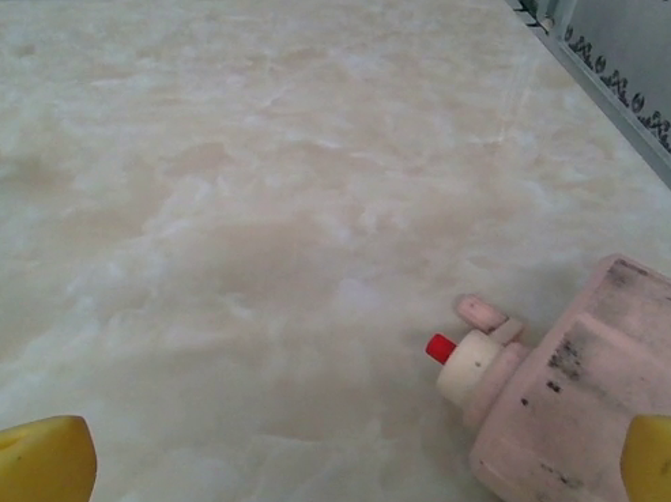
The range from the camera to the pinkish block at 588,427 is 141 millimetres.
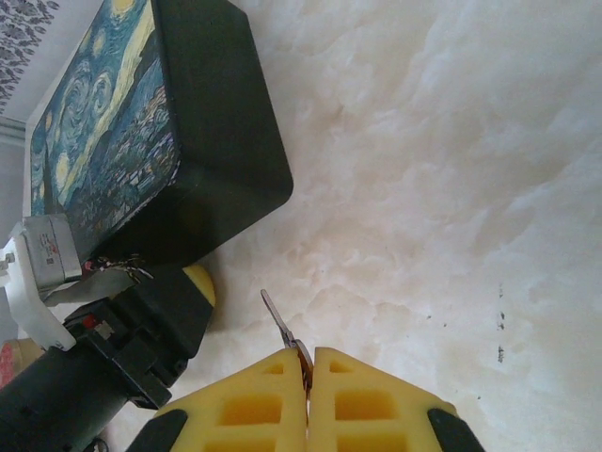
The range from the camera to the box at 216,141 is 199 millimetres.
